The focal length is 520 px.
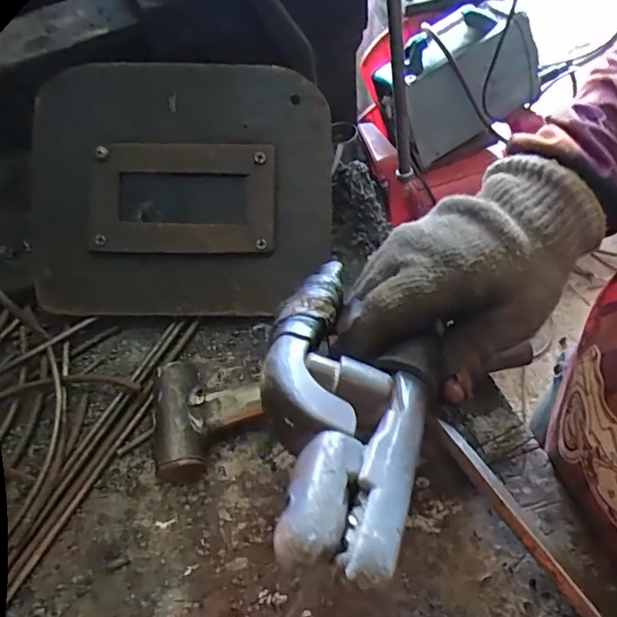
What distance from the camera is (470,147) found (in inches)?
54.44

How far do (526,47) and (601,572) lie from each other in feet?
4.291

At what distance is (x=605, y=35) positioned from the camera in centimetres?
207.7

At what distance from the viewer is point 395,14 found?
18.99 inches

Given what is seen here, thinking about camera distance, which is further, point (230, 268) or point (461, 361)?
point (230, 268)

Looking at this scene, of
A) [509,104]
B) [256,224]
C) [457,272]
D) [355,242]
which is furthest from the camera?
[509,104]

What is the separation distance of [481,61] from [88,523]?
4.330 feet

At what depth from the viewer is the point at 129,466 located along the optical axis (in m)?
0.338

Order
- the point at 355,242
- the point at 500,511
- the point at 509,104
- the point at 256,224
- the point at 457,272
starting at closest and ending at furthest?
the point at 457,272 → the point at 500,511 → the point at 256,224 → the point at 355,242 → the point at 509,104

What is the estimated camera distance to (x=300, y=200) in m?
0.382

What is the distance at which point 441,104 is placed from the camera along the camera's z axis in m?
1.281

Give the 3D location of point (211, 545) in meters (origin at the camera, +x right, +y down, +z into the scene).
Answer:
(-0.057, 0.140, 0.307)

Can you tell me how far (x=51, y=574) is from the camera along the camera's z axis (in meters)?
0.305

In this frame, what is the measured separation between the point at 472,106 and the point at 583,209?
3.869 ft

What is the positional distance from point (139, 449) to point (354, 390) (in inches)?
7.32

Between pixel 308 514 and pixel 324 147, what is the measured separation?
0.286 meters

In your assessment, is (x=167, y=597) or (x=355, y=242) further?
(x=355, y=242)

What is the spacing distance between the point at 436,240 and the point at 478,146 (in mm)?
1260

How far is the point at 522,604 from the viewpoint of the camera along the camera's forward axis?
0.896ft

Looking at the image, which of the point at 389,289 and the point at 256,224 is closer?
the point at 389,289

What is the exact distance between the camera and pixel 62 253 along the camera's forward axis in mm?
377

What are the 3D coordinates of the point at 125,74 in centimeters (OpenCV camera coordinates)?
(-13.4, -17.2, 38.1)

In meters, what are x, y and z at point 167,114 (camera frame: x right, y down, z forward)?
(-0.103, -0.143, 0.380)
